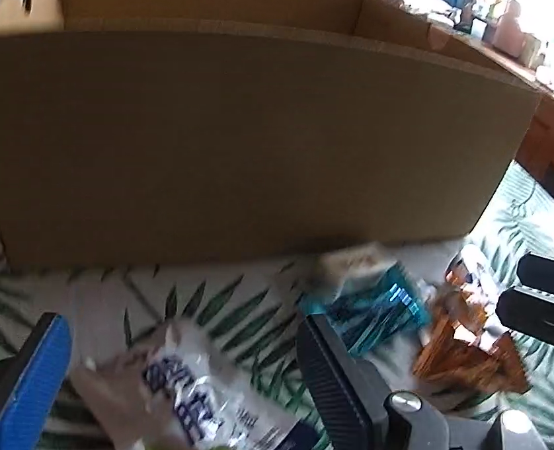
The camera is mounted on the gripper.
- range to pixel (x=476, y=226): 289 mm
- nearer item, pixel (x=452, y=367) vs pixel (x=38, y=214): pixel (x=38, y=214)
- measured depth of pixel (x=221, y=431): 126 mm
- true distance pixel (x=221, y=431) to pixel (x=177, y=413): 16 mm
